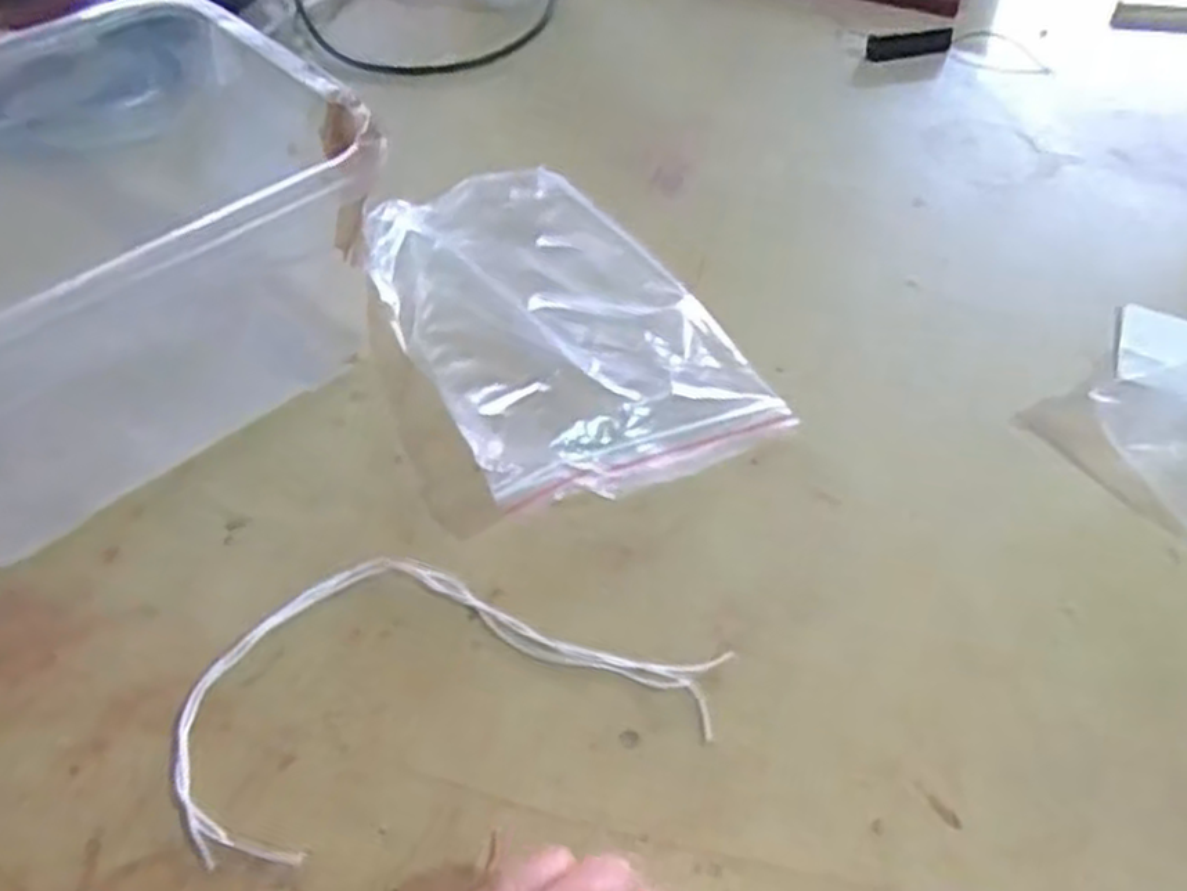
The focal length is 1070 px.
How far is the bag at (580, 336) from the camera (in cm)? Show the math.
Opposite edges: (469, 178), (661, 484)
Real size ≈ 17.4 cm
Size in the image = √((661 - 469)² + (484 - 178)²) = 361 px
Distance from the camera = focal length × real size / size in the image = 1070 × 17.4 / 361 = 51.6 cm
